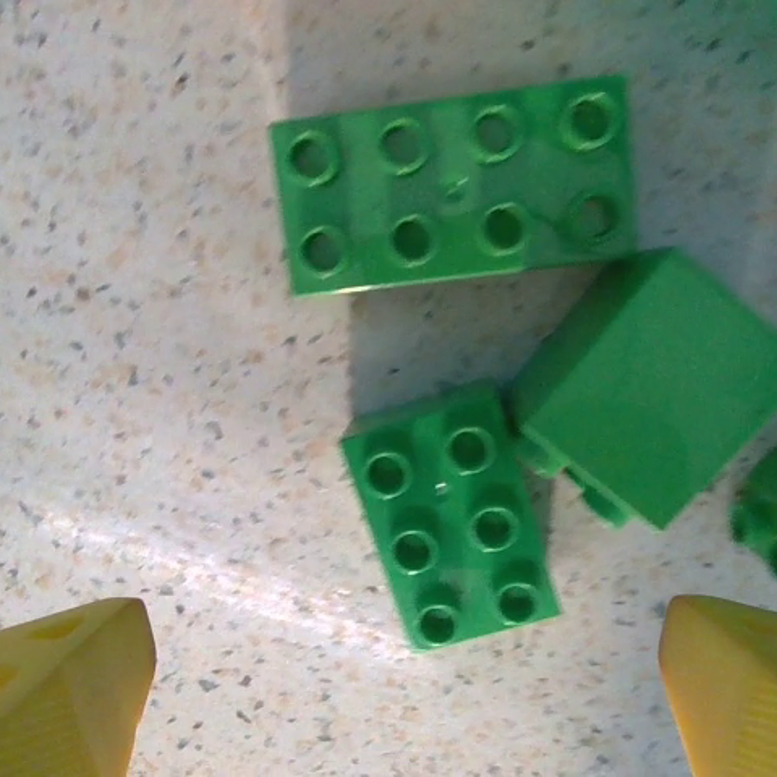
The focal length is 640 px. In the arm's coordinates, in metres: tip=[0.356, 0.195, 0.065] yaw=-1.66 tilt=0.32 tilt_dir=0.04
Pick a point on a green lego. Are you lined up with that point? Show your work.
Green lego: at (496, 182)
Spot straight below the gripper: (410, 554)
Gap right in the picture ~ 0.016 m
Gap up in the picture ~ 0.069 m
Picture right, in the arm's axes = (cos(yaw), sin(yaw)) = (cos(-1.66), sin(-1.66)) = (-0.089, -0.996)
Picture up, in the arm's axes = (-sin(yaw), cos(yaw)) = (0.996, -0.089)
Move = gap right * picture right + gap up * picture up = 0.016 * (-0.089, -0.996) + 0.069 * (0.996, -0.089) = (0.067, -0.022) m
New position = tip + move = (0.356, 0.195) + (0.067, -0.022) = (0.423, 0.173) m
Distance to move = sqrt(0.067**2 + (-0.022)**2) = 0.071 m
Lined up (within 0.02 m)? 0.071 >= 0.02, so no
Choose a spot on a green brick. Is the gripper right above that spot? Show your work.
Green brick: at (661, 373)
Spot straight below the gripper: (410, 554)
Gap right in the picture ~ 0.042 m
Gap up in the picture ~ 0.036 m
Picture right, in the arm's axes = (cos(yaw), sin(yaw)) = (cos(-1.66), sin(-1.66)) = (-0.089, -0.996)
Picture up, in the arm's axes = (-sin(yaw), cos(yaw)) = (0.996, -0.089)
Move = gap right * picture right + gap up * picture up = 0.042 * (-0.089, -0.996) + 0.036 * (0.996, -0.089) = (0.032, -0.045) m
New position = tip + move = (0.356, 0.195) + (0.032, -0.045) = (0.388, 0.150) m
Distance to move = sqrt(0.032**2 + (-0.045)**2) = 0.055 m
Lined up (within 0.02 m)? 0.055 >= 0.02, so no
